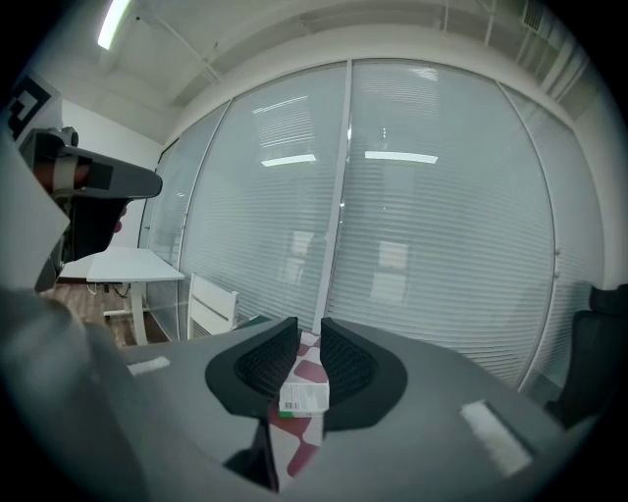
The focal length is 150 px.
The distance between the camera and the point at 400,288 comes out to 17.1 inches.
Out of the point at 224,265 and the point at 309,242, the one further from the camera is the point at 224,265.
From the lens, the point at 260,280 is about 24.4 inches away.
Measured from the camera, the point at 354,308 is 19.0 inches away.
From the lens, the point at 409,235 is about 17.3 inches away.
